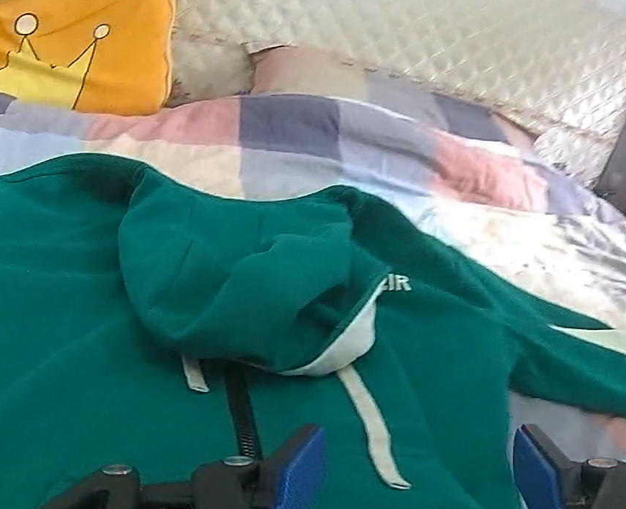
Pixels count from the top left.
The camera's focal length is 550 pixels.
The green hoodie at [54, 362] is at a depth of 36 cm.
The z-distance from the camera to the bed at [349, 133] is 93 cm.
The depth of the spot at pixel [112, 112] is 93 cm.
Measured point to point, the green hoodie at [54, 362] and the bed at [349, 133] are 68 cm apart.
